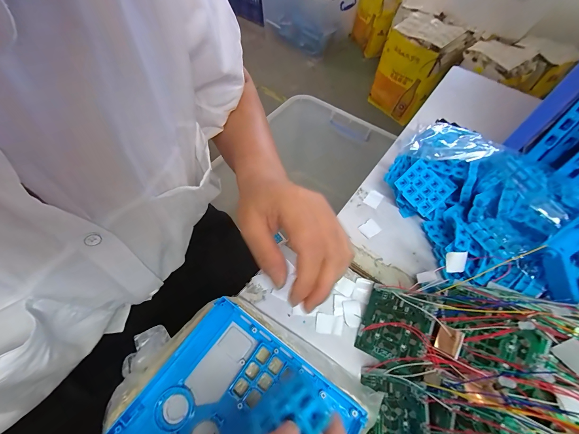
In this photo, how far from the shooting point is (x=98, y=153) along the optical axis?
187mm

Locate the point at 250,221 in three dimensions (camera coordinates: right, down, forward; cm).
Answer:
(-3.2, 0.4, 21.5)

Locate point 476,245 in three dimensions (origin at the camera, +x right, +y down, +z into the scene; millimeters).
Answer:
(218, 33, 303)

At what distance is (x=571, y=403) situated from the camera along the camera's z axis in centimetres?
18.7

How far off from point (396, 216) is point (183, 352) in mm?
310

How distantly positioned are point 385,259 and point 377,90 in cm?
154.2

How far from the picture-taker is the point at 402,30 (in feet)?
4.273

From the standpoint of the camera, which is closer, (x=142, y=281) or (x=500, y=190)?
(x=142, y=281)

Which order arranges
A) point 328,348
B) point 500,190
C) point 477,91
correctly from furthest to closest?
point 477,91 → point 500,190 → point 328,348

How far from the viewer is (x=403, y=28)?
1.294 m

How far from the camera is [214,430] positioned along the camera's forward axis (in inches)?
8.49

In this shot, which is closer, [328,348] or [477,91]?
[328,348]

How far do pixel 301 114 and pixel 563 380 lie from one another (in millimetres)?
1207

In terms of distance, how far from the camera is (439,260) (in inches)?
12.91

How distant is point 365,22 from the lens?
1800mm

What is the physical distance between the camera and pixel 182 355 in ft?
0.800

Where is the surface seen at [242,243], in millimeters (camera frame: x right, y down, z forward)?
(-81, 46, 451)

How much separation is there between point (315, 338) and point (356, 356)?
0.048 metres

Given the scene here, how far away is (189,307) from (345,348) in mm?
261

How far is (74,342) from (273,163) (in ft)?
0.808

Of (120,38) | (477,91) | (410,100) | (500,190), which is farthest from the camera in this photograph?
(410,100)

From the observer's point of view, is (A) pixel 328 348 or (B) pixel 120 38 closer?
(B) pixel 120 38

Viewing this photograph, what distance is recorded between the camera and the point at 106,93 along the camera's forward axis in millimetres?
177
